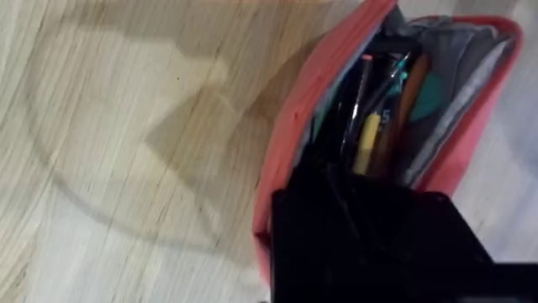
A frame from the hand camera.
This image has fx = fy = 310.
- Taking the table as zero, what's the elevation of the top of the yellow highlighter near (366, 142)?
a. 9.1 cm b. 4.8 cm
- b
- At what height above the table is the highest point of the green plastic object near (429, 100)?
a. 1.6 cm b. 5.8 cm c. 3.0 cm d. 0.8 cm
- b
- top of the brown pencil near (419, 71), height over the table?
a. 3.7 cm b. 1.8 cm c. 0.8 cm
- a
